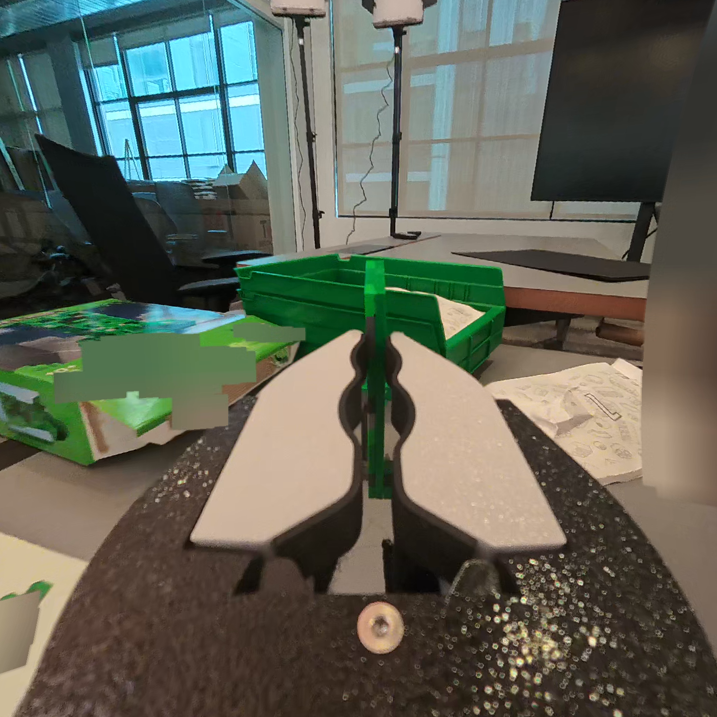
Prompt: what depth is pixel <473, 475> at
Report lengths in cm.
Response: Its depth is about 7.4 centimeters.

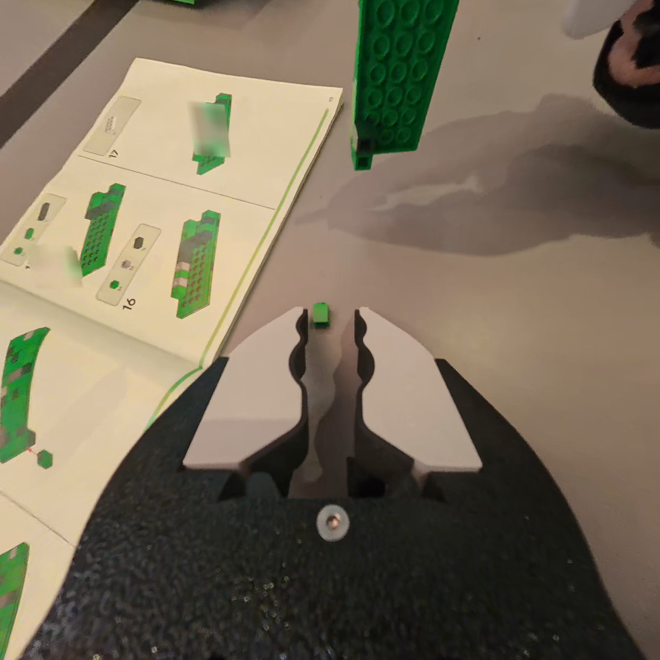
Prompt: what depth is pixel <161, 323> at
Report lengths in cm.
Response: Its depth is about 15.7 centimeters.

